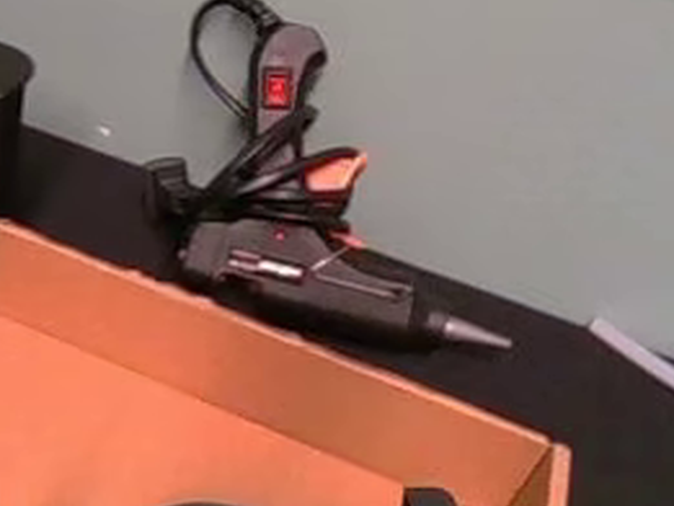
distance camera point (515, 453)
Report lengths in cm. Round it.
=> 32
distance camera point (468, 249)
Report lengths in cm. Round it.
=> 43
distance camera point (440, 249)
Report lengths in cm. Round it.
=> 43
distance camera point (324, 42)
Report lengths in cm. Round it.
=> 38
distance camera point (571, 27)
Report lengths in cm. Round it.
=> 36
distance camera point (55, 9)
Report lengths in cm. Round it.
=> 41
